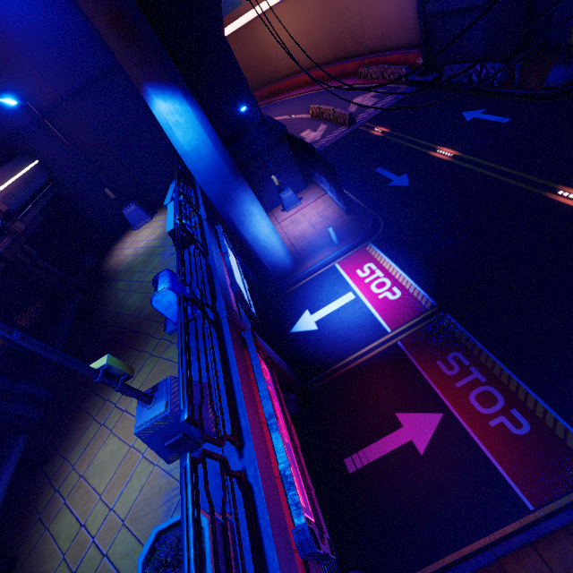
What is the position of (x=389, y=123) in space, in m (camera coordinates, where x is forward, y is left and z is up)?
(19.11, -6.84, 10.90)

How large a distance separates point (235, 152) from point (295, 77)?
25.3 metres

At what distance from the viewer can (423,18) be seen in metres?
19.0

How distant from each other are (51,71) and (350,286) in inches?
568

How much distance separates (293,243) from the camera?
591 inches

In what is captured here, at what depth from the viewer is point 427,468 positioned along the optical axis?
7.02 m

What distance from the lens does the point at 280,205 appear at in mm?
18219

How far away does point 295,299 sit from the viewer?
12680 mm

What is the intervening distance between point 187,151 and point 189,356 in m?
8.39

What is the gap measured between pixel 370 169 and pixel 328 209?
3.80 meters

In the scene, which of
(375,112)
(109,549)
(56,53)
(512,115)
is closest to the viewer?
(109,549)

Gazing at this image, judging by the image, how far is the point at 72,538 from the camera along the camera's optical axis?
197 inches

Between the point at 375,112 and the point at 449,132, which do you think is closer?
the point at 449,132

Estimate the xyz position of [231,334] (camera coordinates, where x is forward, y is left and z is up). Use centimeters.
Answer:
(602, 116, -101)

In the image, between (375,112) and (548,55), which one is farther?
(375,112)

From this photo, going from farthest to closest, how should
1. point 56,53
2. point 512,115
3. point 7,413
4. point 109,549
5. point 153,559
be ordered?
point 512,115 → point 56,53 → point 7,413 → point 109,549 → point 153,559

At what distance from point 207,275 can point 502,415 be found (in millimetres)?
8205

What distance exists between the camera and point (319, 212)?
15773mm

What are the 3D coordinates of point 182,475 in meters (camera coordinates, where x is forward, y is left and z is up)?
(3.03, 1.10, -2.00)

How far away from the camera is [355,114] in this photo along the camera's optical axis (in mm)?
22500

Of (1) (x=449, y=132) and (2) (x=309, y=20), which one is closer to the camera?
(1) (x=449, y=132)

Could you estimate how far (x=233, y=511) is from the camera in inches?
149

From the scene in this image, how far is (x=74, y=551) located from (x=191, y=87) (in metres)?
16.7
